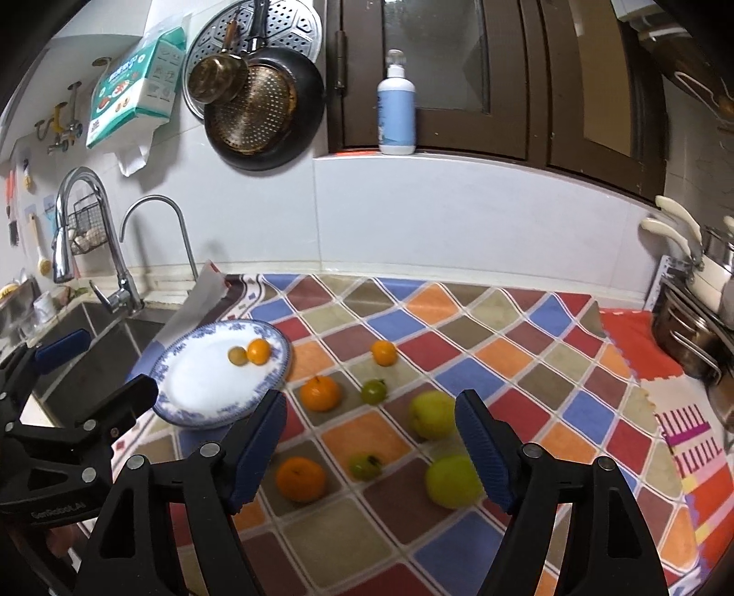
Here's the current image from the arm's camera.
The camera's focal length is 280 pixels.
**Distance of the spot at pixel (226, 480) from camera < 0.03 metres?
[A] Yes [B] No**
[B]

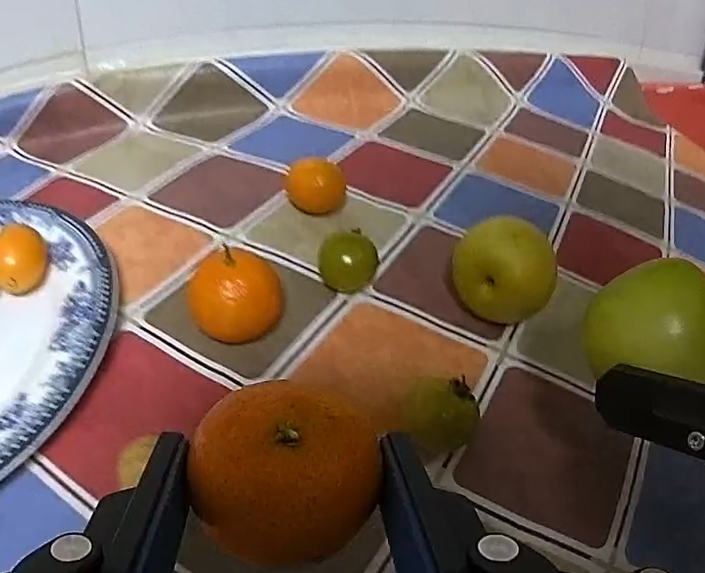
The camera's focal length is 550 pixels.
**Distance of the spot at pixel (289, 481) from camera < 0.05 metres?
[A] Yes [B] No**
[B]

